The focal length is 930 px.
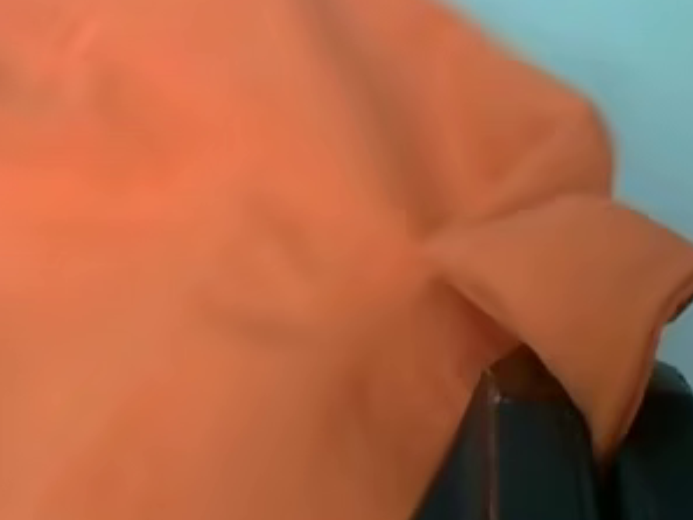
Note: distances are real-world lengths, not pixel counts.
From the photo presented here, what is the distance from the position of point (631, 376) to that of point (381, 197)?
0.05m

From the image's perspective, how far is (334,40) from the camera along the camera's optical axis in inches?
4.83

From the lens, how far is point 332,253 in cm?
11.2

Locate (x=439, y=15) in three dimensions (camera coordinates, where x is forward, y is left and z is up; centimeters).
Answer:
(12.1, -1.2, 3.2)

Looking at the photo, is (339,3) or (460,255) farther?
(339,3)

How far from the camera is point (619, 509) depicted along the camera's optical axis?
0.211 ft

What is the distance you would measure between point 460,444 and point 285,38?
0.230 ft

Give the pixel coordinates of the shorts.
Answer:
(584,287)

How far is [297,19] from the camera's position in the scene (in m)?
0.12

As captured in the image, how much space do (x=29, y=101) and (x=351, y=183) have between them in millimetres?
51

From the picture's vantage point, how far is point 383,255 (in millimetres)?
110

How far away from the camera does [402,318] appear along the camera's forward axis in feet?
0.35

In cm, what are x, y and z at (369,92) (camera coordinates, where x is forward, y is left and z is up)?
(11.9, -0.3, 2.1)

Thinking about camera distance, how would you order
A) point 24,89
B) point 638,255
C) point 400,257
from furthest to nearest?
point 24,89 > point 400,257 > point 638,255

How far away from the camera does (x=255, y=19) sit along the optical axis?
0.13 meters

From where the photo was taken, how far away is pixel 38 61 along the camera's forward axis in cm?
13.9

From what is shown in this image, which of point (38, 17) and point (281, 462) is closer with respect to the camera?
point (281, 462)
